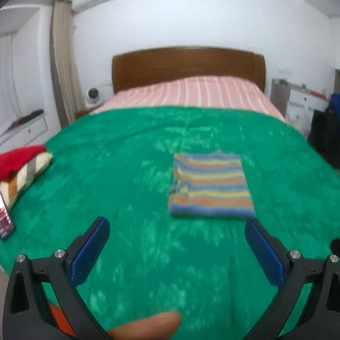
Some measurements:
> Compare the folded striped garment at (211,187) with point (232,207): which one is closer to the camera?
Point (232,207), it seems.
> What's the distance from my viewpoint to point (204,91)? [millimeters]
It's roughly 1361 millimeters from the lens.
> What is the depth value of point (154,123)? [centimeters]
That's 82.0 centimeters.
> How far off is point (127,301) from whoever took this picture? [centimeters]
19.1 centimeters from the camera.
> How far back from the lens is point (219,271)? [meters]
0.227 meters from the camera.
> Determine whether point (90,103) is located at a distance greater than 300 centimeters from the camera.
No
